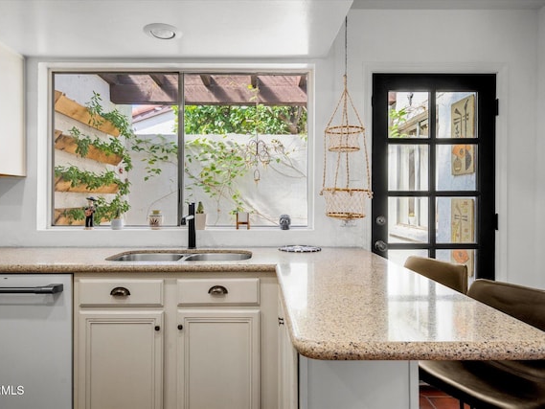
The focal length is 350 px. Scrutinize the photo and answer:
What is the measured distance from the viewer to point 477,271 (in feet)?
8.38

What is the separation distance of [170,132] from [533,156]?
261cm

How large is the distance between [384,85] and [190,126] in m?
1.46

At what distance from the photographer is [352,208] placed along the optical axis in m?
2.53

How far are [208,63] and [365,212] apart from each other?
60.8 inches

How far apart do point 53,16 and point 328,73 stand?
171cm

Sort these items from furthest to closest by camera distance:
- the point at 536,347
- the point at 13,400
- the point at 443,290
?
the point at 13,400
the point at 443,290
the point at 536,347

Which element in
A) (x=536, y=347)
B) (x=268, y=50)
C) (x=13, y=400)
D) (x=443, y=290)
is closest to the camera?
(x=536, y=347)

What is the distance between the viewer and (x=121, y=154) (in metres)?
2.70

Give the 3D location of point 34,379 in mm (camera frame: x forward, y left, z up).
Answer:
(1824, 1256, -922)

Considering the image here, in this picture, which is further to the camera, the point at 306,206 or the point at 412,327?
the point at 306,206

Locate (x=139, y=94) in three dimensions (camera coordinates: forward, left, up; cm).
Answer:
(269, 102, 85)

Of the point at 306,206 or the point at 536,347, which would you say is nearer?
the point at 536,347

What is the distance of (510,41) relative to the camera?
2527mm

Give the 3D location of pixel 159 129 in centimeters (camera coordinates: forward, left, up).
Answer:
(269, 87, 57)

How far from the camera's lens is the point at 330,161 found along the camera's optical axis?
2532 millimetres

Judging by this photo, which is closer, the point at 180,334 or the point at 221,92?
the point at 180,334

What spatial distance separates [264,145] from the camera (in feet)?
8.91

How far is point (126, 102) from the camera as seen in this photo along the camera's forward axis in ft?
8.85

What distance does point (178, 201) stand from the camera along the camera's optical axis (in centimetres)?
266

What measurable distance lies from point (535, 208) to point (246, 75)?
2274mm

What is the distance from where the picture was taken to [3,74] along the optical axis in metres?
2.21

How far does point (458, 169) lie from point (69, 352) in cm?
268
